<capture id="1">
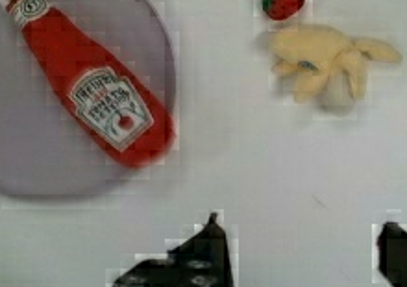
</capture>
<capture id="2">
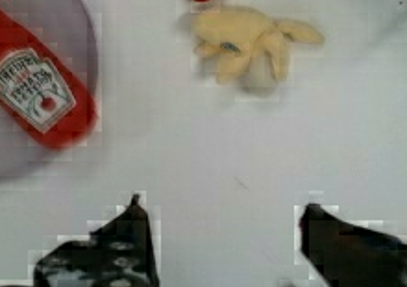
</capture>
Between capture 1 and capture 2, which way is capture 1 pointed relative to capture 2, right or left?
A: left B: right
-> A: left
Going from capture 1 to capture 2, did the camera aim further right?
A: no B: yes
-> B: yes
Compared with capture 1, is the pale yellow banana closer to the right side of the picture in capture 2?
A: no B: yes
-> A: no
